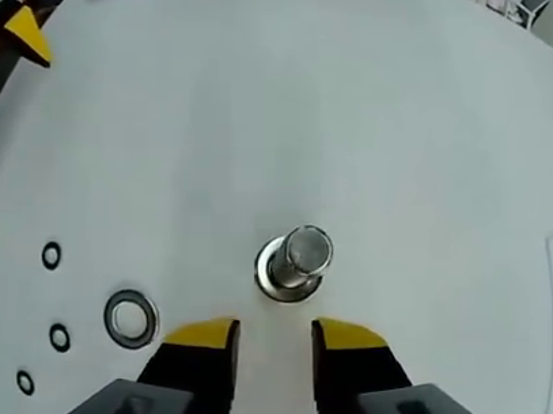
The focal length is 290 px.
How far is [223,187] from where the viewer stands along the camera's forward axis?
173 mm

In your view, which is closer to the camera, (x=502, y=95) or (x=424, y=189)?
(x=424, y=189)

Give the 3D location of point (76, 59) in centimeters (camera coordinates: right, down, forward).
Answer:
(-19.6, -14.5, 20.6)

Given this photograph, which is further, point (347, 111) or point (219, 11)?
point (219, 11)

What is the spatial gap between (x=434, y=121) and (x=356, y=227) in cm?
12.4

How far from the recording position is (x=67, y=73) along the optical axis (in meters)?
0.199

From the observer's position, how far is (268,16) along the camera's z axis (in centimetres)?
23.7

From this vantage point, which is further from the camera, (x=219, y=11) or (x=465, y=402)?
(x=219, y=11)

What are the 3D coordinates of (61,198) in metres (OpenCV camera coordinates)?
(-0.149, -0.004, 0.160)

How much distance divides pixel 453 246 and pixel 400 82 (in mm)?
146

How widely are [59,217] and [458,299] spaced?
276mm

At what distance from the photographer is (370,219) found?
17.5 centimetres

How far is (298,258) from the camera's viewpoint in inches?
3.78

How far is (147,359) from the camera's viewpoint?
0.135 m

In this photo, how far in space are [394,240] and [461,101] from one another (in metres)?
0.169

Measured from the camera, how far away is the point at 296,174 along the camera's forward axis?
18.0 cm

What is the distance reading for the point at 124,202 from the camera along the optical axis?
164 millimetres
